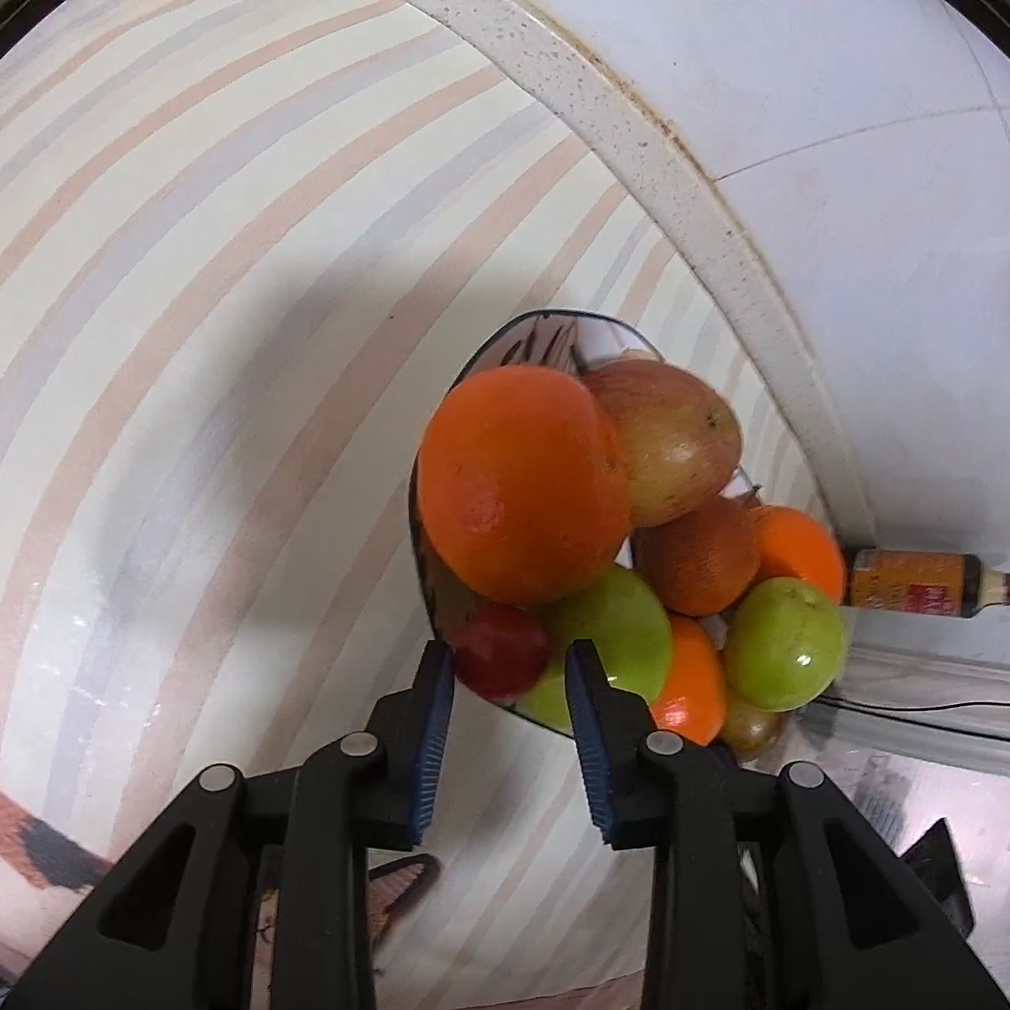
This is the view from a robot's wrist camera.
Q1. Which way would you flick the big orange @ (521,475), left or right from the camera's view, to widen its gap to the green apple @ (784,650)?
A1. left

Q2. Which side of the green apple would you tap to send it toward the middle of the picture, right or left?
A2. right

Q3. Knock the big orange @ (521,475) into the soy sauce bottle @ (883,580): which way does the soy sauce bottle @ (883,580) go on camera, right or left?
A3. right

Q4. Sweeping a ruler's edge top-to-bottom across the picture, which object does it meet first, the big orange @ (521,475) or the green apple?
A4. the big orange

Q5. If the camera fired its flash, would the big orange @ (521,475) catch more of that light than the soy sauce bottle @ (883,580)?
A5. yes

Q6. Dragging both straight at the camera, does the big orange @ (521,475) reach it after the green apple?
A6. no

